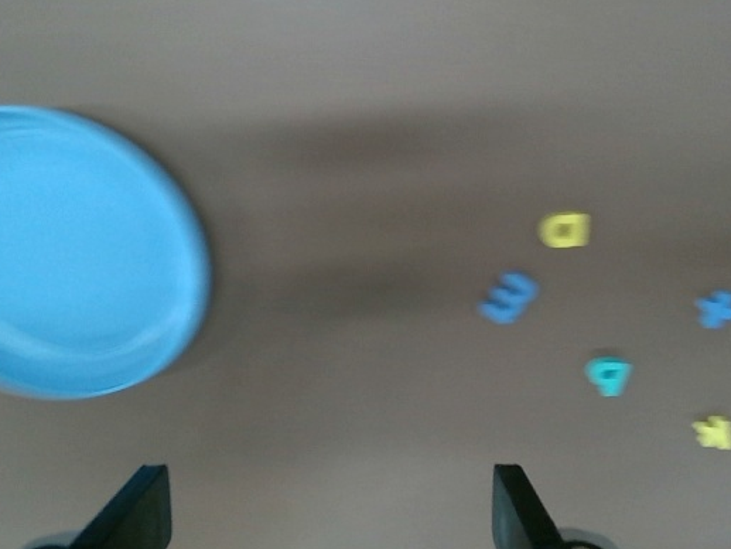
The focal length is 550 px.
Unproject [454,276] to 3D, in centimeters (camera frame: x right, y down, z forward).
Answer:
(6.4, 0.1, 39.4)

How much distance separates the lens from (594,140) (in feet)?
1.186

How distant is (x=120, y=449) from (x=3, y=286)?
15.5cm

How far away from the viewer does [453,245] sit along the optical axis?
384mm

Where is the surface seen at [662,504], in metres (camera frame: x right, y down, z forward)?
(0.269, 0.208, 0.493)

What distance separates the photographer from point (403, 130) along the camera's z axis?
35.2 centimetres

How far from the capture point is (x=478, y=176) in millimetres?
367

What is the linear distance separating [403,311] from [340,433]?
0.118m

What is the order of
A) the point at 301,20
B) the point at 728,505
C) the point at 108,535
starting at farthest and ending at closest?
the point at 728,505 → the point at 301,20 → the point at 108,535

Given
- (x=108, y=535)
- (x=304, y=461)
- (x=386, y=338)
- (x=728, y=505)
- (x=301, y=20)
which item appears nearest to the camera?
(x=108, y=535)

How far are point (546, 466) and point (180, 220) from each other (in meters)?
0.357

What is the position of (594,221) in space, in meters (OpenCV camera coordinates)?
(0.161, -0.037, 0.383)

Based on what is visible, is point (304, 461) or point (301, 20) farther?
point (304, 461)

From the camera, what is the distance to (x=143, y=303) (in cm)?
37.7

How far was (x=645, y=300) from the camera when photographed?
410 mm

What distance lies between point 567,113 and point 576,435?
26.3 centimetres

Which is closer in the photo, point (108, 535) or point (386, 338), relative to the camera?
point (108, 535)

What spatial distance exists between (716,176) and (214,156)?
0.341 meters

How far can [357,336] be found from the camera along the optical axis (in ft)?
1.338

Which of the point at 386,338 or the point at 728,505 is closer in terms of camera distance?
the point at 386,338

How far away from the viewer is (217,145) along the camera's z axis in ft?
1.145

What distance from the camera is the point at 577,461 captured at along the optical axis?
0.467 m

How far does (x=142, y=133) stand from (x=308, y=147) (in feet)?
0.345
